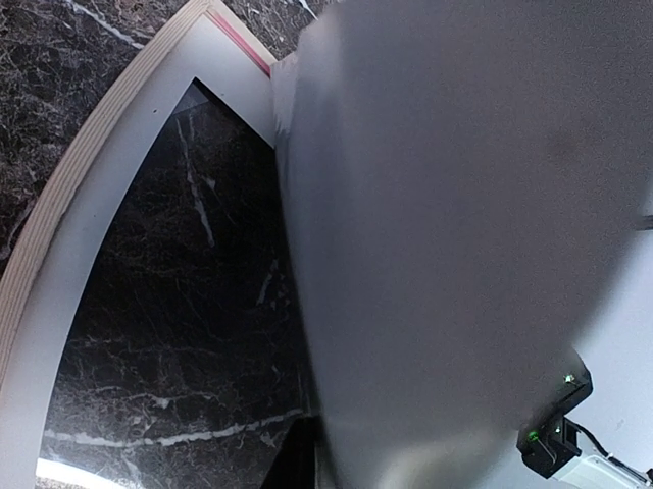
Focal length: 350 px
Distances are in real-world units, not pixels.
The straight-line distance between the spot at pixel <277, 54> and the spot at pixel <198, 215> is 6.9in.
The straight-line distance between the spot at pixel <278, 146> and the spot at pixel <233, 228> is 3.3in.
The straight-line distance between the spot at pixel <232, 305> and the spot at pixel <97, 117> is 5.6in.
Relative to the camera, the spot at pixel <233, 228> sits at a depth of 9.1in.
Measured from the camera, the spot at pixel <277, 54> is 11.1in away.
